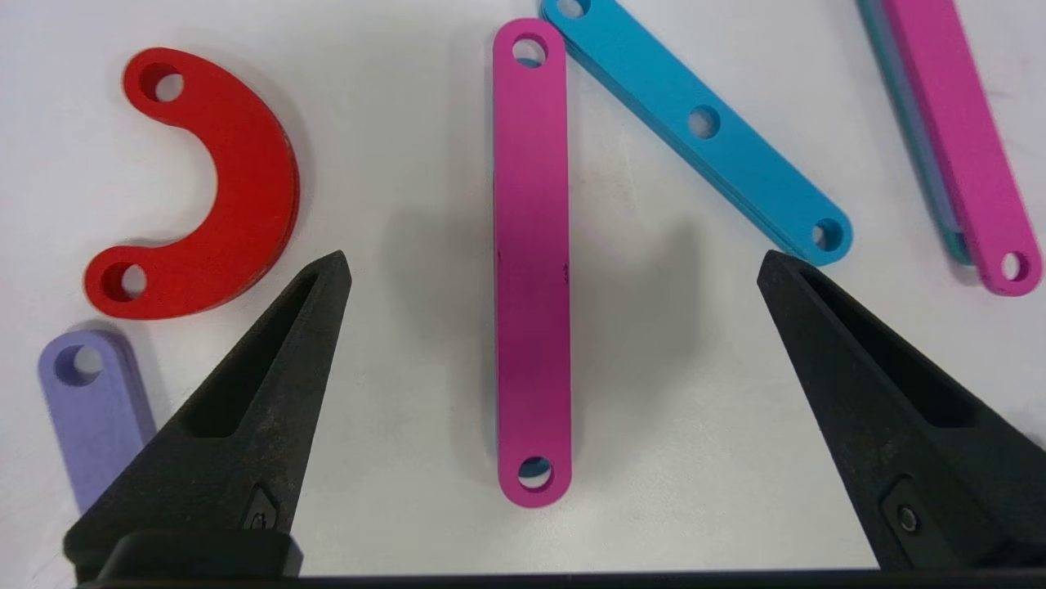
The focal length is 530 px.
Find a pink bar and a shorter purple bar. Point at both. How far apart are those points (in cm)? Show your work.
Pink bar: pixel (532, 191), depth ≈ 14.2 cm
Shorter purple bar: pixel (96, 403), depth ≈ 12.8 cm
Difference across the image ≈ 12.0 cm
Depth difference = 14.2 − 12.8 = 1.4 cm
Distance = √(difference across the image² + depth difference²) = √(12.0² + 1.4²) = 12.1 cm
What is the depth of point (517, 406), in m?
0.139
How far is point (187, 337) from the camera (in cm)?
13.8
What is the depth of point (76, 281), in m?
0.135
